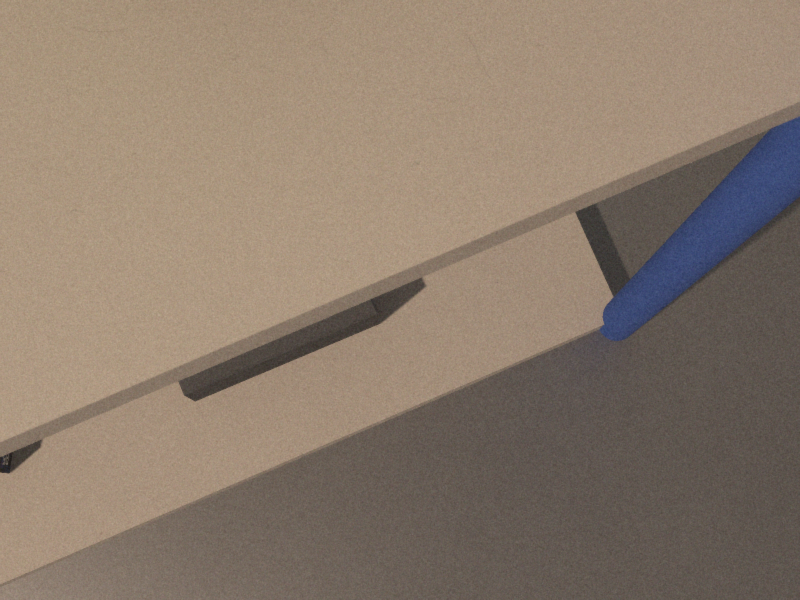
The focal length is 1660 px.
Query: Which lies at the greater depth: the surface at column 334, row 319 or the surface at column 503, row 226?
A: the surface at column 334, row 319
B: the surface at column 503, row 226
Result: A
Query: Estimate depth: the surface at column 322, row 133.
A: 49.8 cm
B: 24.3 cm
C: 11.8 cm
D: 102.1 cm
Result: B
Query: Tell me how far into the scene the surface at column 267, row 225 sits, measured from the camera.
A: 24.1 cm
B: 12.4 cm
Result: A
